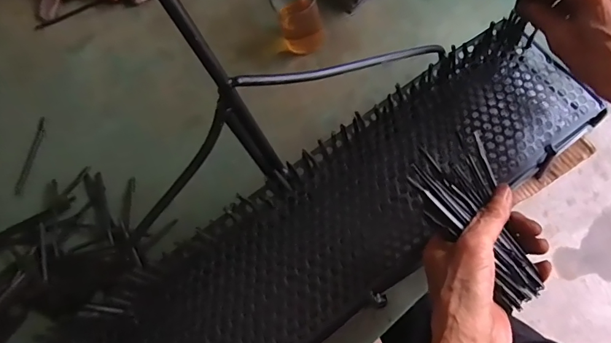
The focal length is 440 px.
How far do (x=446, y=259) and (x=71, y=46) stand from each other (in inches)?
23.27

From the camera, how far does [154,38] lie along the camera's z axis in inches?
24.89

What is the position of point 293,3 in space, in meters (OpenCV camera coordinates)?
(-0.014, -0.208, 0.538)

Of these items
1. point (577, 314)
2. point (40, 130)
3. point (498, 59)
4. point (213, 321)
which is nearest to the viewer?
point (213, 321)

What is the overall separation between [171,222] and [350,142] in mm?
228

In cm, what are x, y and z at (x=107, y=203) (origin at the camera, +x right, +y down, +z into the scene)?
(-23.4, 3.7, 54.9)

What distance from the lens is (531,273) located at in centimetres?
32.8

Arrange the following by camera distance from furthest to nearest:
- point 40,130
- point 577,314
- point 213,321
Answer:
point 577,314 → point 40,130 → point 213,321

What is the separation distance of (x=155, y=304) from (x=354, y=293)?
0.18 m

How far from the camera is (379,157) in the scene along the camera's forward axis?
425 millimetres

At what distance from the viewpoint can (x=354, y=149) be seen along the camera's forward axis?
1.434 ft

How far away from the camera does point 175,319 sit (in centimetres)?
41.3

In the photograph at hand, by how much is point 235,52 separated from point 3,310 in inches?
15.78

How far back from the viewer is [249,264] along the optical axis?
418 mm

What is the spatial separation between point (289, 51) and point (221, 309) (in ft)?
1.13

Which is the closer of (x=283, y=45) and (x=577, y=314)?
(x=283, y=45)

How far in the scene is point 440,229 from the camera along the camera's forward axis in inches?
13.03

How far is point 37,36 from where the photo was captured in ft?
2.15

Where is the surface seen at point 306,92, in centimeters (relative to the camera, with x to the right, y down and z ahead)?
(0.3, -9.8, 54.1)

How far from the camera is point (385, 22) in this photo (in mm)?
590

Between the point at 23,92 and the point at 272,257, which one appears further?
the point at 23,92

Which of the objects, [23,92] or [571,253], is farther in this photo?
[571,253]

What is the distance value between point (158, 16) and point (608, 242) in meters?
1.10
